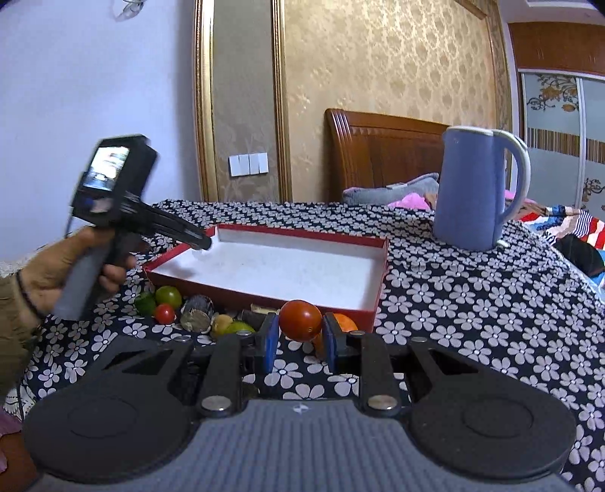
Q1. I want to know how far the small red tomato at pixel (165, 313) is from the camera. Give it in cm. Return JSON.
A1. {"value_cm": 29.9}

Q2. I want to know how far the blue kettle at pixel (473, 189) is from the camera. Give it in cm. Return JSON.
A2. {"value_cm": 43.8}

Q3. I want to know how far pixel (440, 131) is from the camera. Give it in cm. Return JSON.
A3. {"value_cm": 159.5}

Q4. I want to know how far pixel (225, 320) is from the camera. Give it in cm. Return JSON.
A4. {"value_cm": 28.2}

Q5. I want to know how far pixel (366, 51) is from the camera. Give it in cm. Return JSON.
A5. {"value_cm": 126.9}

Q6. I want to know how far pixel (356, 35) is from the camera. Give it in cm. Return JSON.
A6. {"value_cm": 121.1}

